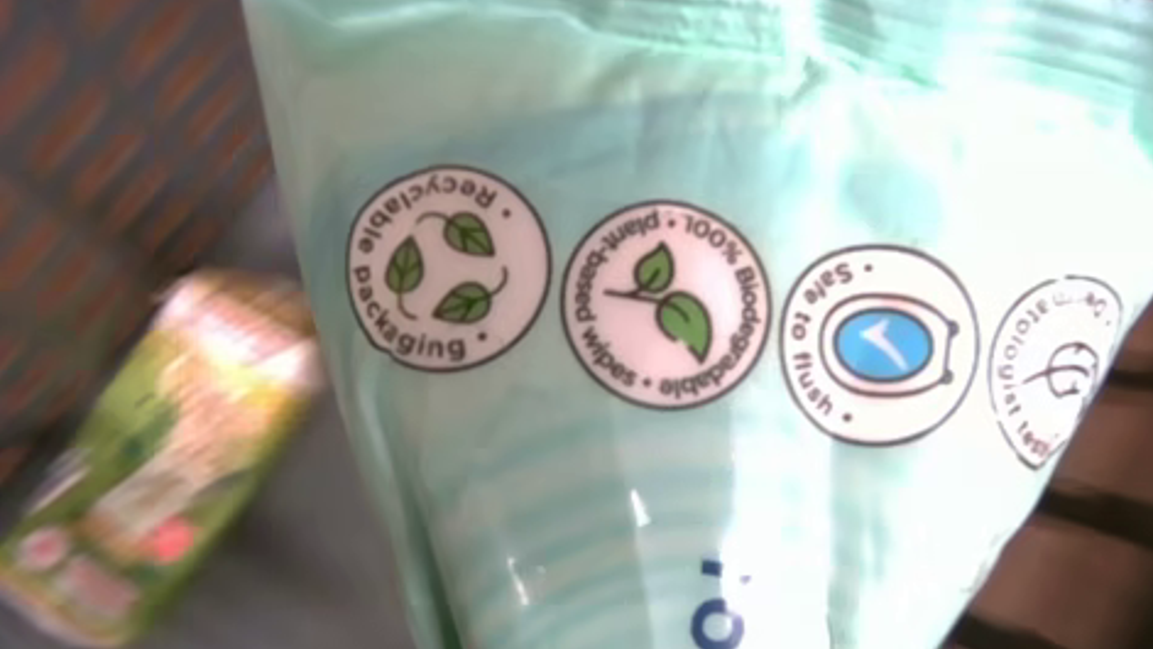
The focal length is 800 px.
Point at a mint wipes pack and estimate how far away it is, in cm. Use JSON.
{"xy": [740, 231], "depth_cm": 8.0}
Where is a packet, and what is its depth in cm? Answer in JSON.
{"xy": [152, 481], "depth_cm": 27.9}
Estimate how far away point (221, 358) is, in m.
0.29
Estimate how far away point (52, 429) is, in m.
0.29
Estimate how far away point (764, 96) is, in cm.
8.5
